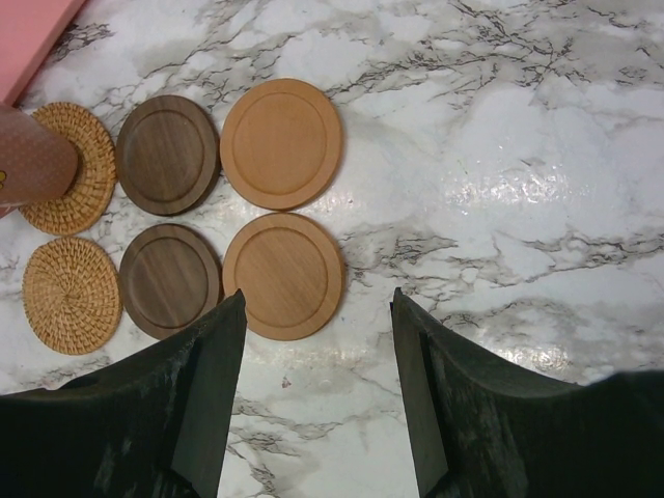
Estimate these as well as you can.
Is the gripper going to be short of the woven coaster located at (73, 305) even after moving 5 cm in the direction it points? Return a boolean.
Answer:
true
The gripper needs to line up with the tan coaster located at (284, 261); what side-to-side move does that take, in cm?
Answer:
left: 2.8 cm
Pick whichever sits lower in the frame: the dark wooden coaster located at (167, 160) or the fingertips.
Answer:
the fingertips
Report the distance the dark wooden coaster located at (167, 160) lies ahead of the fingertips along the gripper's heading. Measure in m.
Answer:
about 0.166 m
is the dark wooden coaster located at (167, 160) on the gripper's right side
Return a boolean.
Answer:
false
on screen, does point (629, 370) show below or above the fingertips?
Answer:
below
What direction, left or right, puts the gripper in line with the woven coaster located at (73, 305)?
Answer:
left
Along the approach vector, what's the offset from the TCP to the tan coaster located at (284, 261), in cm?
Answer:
about 9.6 cm
